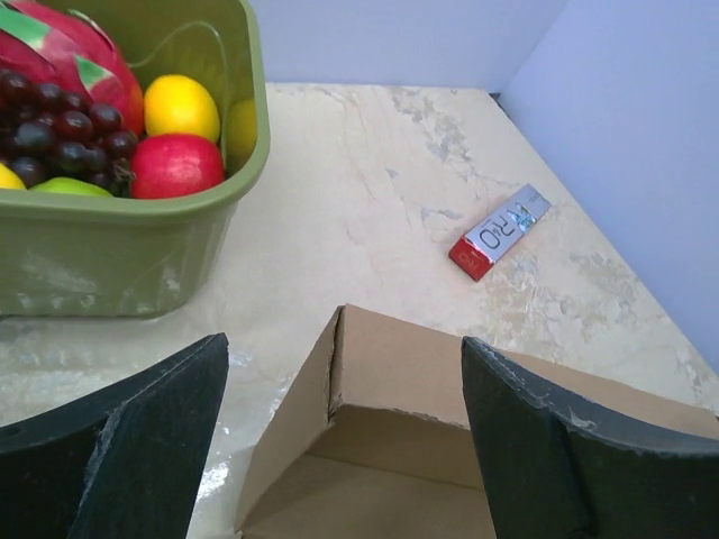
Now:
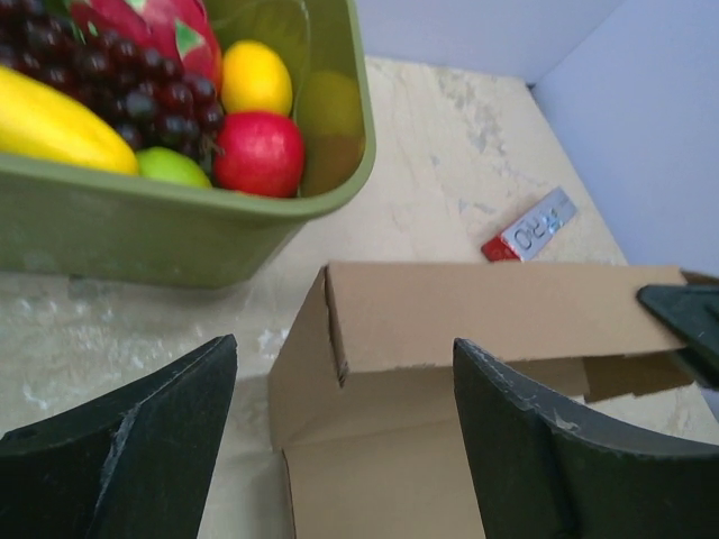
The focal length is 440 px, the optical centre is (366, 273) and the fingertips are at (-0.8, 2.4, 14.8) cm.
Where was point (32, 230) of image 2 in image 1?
out of view
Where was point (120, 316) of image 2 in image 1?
[42, 355]
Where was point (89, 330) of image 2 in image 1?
[5, 373]
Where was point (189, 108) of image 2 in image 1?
[89, 134]
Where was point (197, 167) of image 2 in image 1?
[104, 192]
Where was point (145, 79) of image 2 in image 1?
[43, 112]
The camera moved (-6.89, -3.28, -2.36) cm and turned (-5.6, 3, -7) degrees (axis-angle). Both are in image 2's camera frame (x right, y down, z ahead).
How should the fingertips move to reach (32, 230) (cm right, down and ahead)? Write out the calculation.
In image 1: out of view, so can't triangulate
Estimated depth ≈ 23.2 cm
Right of the camera ≈ -17.9 cm
Down from the camera ≈ -2.3 cm
Offset = (right, down, depth) - fingertips = (-17.9, -2.3, 23.2) - (-0.8, 2.4, 14.8) = (-17.1, -4.7, 8.4) cm
Between the fingers? no
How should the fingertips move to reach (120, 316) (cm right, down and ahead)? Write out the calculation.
In image 1: (42, 355)
Lens distortion: small
Corrected for the turn = (42, 355) rotated by (5.6, -3, 7) degrees = (3, 271)
Parallax in x = 3 - 120 = -117 px
Pixels from centre = 3 - 366 = -363 px
Depth = (focal length * move right - pixels from centre * move ahead) / parallax = (440 * (-6.89) - (-363) * (-2.36)) / (-117) = (-3031.6 - 856.68) / (-117) = -3888.28 / (-117) = 33.2 cm
Right of the camera ≈ -18.8 cm
Down from the camera ≈ 3.3 cm
Offset = (right, down, depth) - fingertips = (-18.8, 3.3, 33.2) - (-0.8, 2.4, 14.8) = (-18.0, 0.9, 18.4) cm
Between the fingers? no
